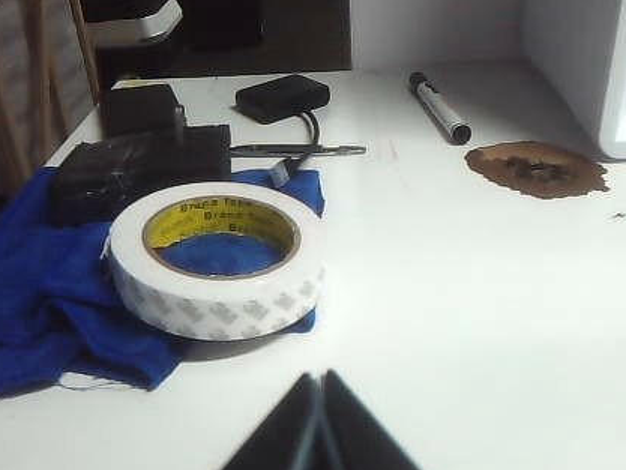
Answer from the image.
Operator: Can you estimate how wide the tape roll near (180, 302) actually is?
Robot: About 10.8 cm.
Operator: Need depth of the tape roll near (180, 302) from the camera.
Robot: About 32.3 cm.
